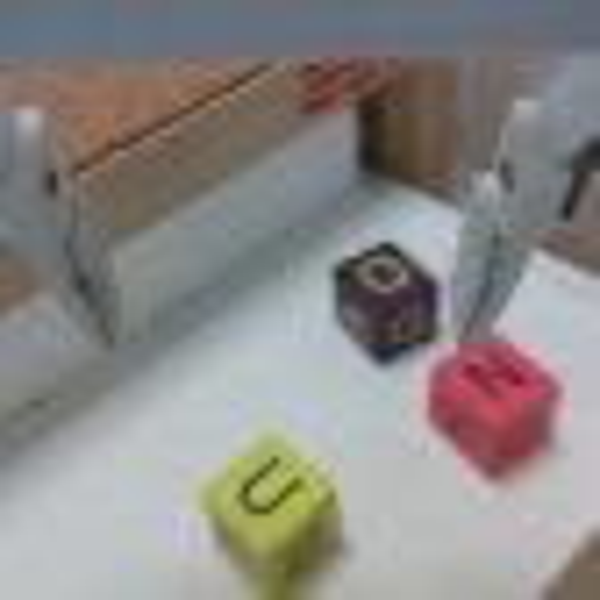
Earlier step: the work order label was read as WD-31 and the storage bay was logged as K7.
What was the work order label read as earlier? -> The work order label was read as WD-31.
What's the depth of the purple block located at (382,296) in this frame, in cm? -> About 31.6cm
Depth of the red block located at (482,396) from the viewer, in cm? -> About 27.3cm
Determine whether the spot at (382,339) is positioned at a distance of less than 20cm from the camera. -> No
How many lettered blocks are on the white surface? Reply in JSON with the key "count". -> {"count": 3}
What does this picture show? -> A robot gripper is open above a white surface with three colourful lettered blocks on it.
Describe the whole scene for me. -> Three lettered blocks, one purple, one pinkish red and one yellow, sit on a white surface. Two pale gripper fingers reach in from the left and right sides. Behind them is a low white wall with a tan, box-like object bearing red markings.
